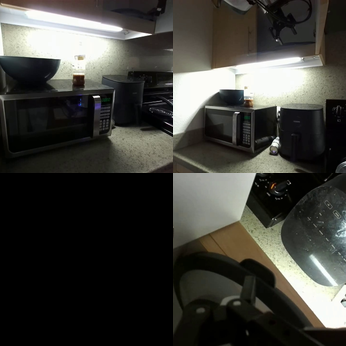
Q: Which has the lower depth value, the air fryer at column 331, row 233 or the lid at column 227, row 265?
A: lid
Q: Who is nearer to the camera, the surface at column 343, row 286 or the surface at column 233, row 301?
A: surface at column 233, row 301
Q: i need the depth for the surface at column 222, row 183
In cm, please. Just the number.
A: 20
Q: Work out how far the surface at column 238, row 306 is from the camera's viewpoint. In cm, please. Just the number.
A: 11
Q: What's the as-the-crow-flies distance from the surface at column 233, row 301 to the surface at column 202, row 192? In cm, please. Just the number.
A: 12
